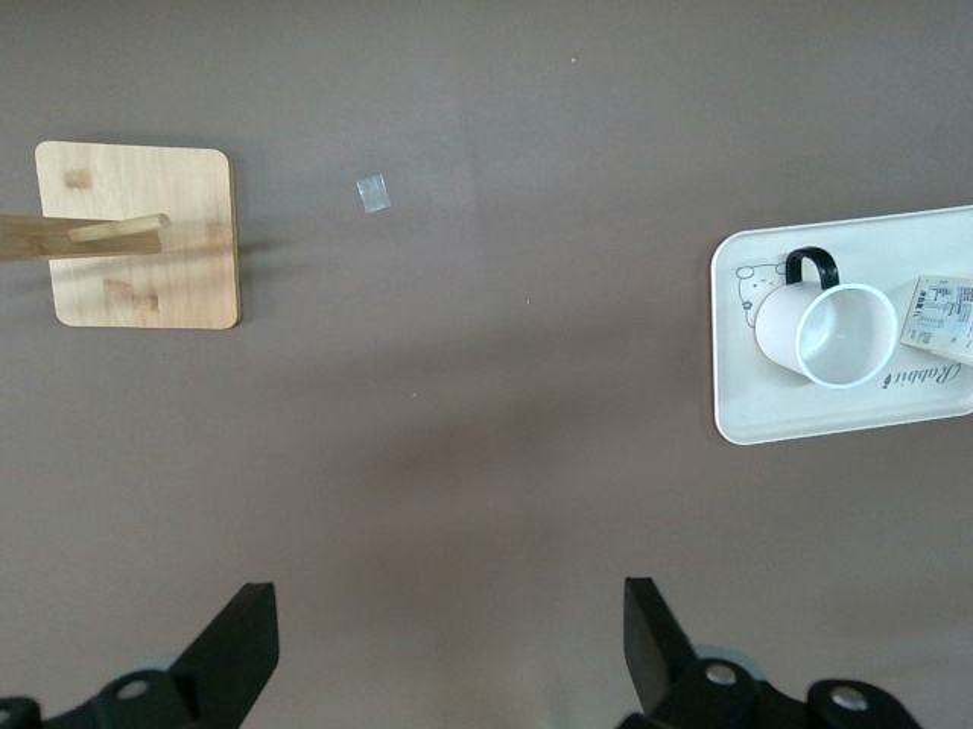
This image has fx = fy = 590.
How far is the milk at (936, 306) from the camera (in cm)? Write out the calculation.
True size ≈ 8.0 cm
Endpoints: (936, 277), (936, 354)
Size in pixels = 354 - 277 = 77 px
Distance = focal length · true size / size in pixels = 590 · 8.0 / 77 = 61.3 cm
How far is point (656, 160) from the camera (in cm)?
55.3
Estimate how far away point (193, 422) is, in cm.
57.3
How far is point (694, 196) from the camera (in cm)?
56.3
